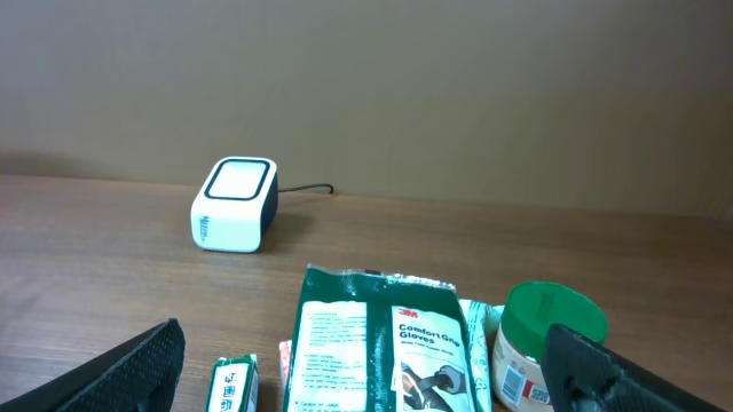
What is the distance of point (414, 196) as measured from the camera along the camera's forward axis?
63.3 centimetres

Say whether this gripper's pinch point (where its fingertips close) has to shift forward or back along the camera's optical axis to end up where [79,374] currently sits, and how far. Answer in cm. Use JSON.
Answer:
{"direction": "back", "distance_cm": 3.0}

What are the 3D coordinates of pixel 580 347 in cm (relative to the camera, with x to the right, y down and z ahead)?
(4.7, 3.1, 7.9)

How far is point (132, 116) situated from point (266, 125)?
0.234 m

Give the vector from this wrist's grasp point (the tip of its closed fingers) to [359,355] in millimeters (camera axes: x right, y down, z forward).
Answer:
(-3, 71, 167)

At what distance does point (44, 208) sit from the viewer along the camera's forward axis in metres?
0.567

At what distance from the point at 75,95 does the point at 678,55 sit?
923mm

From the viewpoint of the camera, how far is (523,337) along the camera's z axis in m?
0.251

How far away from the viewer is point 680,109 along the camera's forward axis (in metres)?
0.530

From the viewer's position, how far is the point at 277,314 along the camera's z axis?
36.9cm

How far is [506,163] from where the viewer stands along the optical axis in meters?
0.592

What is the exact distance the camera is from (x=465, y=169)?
0.604 m

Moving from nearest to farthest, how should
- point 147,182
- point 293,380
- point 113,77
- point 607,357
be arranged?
point 607,357 → point 293,380 → point 113,77 → point 147,182

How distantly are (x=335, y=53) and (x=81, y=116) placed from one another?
45.7 cm

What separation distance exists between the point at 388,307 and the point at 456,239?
0.790 feet

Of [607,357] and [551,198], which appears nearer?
[607,357]

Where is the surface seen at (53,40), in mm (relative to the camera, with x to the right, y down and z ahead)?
(-491, -261, 583)

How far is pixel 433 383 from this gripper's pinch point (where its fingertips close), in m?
0.179

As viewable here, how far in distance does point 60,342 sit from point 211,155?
14.74 inches

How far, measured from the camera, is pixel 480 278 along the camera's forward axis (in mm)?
430

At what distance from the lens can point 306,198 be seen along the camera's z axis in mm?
620

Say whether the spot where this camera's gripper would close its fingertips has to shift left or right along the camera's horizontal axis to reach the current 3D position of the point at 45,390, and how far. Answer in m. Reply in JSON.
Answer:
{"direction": "left", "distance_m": 0.052}

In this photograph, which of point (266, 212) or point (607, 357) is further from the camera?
point (266, 212)

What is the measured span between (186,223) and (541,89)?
551mm

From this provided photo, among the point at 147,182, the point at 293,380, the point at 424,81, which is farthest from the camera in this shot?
the point at 147,182

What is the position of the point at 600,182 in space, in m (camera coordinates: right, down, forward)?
(0.379, -0.036, 0.589)

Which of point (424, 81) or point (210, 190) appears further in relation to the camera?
point (424, 81)
